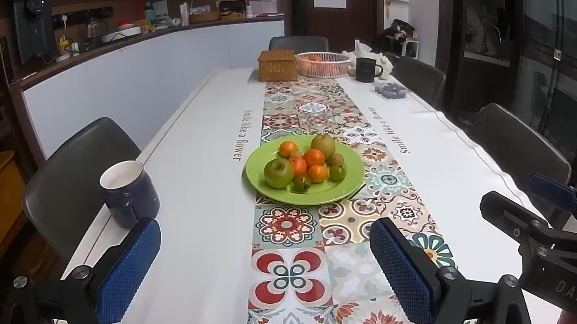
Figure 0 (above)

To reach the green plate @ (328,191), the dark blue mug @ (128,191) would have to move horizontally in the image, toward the right.
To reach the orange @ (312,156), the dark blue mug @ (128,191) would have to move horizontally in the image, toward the right.
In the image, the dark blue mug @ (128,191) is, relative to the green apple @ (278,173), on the left.
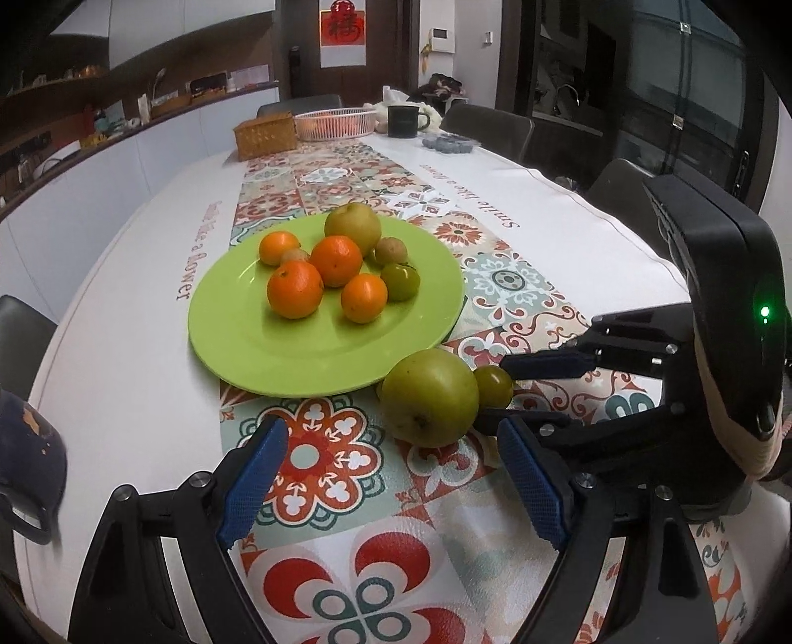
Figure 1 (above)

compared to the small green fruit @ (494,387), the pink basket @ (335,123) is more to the left in this shot.
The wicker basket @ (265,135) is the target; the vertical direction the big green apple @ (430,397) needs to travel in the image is up.
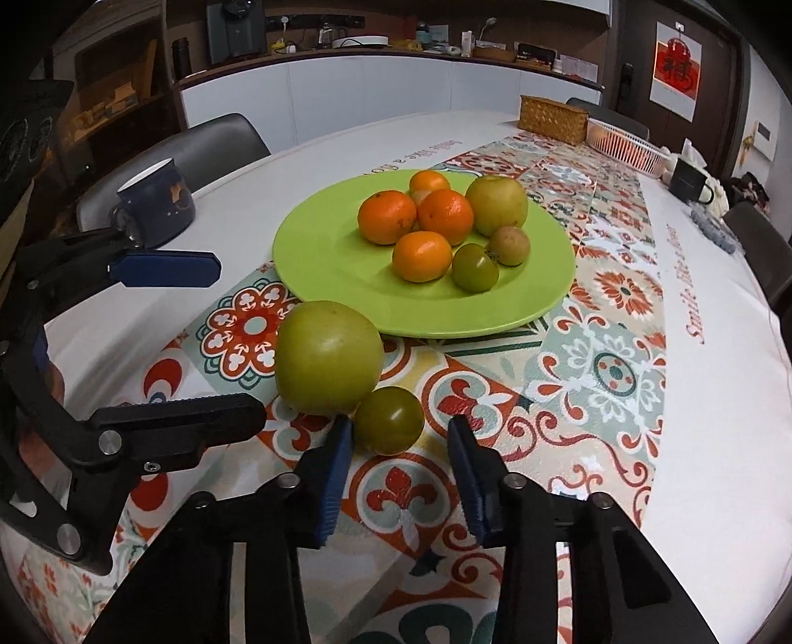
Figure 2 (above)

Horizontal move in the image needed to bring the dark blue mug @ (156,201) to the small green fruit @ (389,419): right.
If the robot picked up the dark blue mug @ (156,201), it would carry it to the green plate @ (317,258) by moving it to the right in the frame.
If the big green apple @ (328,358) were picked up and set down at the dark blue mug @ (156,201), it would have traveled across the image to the left.
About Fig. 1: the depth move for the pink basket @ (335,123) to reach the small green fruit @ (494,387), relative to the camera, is closer
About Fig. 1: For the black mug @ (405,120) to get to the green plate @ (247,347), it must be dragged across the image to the left.
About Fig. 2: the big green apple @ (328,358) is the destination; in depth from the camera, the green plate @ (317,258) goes closer
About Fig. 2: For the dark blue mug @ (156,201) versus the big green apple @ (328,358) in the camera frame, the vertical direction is up.
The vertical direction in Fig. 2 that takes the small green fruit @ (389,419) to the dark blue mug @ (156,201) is up.
